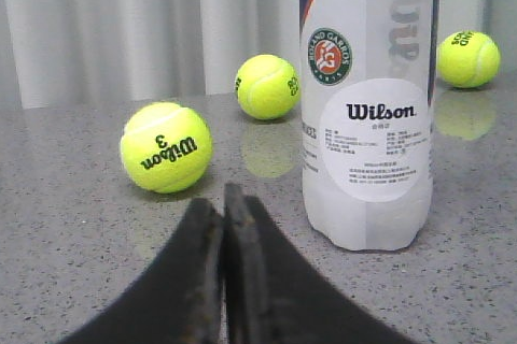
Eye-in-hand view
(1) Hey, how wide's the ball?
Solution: The breadth of the ball is about 2.6 inches.
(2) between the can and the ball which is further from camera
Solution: Comparing how far the can and the ball are from the camera, the farther is the ball.
